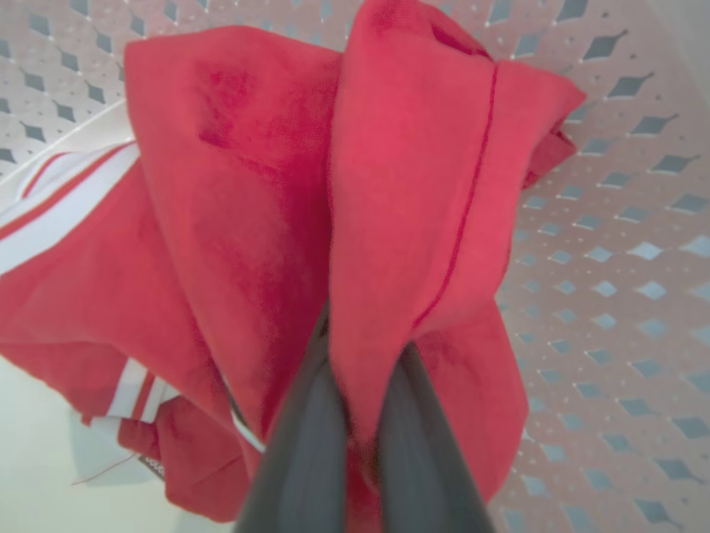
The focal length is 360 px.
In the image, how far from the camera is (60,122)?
0.410ft

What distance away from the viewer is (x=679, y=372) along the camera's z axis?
0.301 ft

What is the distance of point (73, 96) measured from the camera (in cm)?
12.1

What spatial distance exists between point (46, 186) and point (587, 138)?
0.183m

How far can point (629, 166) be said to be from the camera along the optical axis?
0.310 feet

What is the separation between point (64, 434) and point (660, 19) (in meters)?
0.229

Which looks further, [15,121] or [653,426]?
[15,121]

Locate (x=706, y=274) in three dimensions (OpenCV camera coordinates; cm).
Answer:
(9.3, 0.2, 8.8)

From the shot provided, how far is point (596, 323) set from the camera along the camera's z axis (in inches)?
4.51

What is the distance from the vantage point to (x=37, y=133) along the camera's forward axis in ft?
0.403

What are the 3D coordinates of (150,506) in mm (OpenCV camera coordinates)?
(-81, 96, 145)

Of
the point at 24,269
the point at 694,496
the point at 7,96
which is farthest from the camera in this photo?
the point at 24,269

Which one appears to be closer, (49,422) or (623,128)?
(623,128)

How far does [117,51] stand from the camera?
0.390 feet

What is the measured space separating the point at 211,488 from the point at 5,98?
152 millimetres

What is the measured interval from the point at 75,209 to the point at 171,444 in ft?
0.315

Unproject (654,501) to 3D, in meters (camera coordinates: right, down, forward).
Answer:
(0.074, 0.059, 0.084)

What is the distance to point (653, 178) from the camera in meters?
0.091

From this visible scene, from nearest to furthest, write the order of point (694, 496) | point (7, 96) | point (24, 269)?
point (694, 496) → point (7, 96) → point (24, 269)

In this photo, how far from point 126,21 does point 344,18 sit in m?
0.070

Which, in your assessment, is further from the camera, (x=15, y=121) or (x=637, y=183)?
(x=15, y=121)

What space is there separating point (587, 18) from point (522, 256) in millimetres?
83

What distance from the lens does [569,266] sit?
123mm
